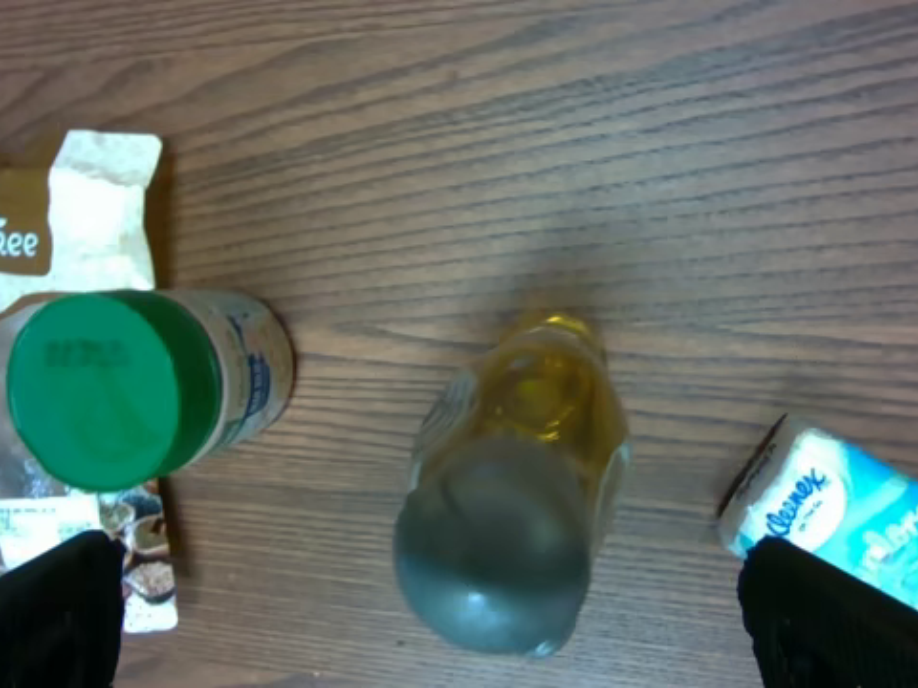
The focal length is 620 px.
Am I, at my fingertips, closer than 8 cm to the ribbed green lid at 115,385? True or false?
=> false
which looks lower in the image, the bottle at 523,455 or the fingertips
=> In the image, the fingertips appear lower than the bottle at 523,455.
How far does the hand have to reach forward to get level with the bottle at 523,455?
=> Along where the gripper points, the separation between its tips and the bottle at 523,455 is 0.014 m.
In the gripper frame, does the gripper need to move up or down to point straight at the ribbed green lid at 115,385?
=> For pointing at the ribbed green lid at 115,385, the required vertical shift in gripper coordinates is down.
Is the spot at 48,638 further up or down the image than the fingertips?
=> The spot at 48,638 is further down in the image.
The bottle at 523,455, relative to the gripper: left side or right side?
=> With respect to the fingers, the bottle at 523,455 is located on the right.
